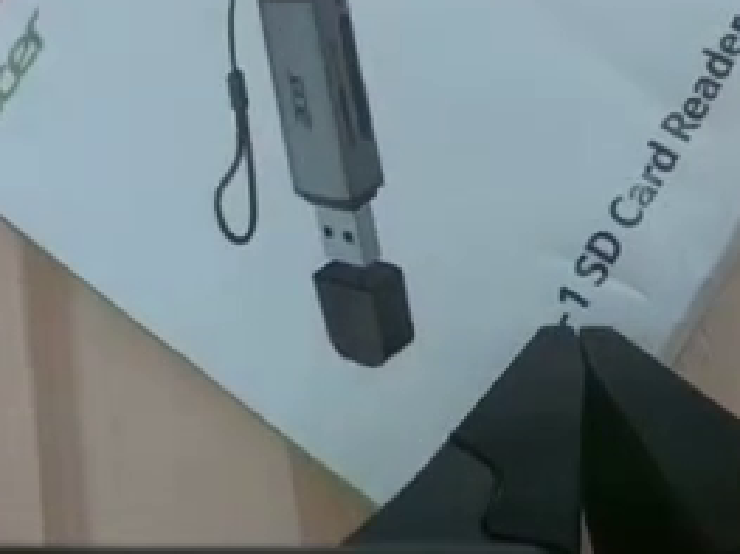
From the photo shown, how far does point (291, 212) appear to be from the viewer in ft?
0.37

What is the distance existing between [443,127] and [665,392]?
4.0 cm

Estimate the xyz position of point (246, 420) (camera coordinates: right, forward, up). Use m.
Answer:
(-0.014, 0.115, -0.017)

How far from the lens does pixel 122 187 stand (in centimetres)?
12.2

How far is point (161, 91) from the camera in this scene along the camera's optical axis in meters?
0.12

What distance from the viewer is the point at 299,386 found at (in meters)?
0.11

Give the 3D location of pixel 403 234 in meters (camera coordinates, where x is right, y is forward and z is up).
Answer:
(0.004, 0.106, 0.005)

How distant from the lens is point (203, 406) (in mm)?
117

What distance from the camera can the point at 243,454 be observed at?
114 millimetres

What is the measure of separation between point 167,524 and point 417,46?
2.58 inches

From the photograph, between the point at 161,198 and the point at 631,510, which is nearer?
the point at 631,510

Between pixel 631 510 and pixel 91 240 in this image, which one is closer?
pixel 631 510

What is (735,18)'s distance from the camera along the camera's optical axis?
0.09 meters

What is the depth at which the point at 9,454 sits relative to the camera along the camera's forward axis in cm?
12.9

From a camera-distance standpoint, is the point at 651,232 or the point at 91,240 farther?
the point at 91,240

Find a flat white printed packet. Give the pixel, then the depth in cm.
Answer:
(392, 130), 10.8 cm

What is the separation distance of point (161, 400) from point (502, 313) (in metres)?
0.05

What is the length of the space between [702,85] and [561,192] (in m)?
0.02
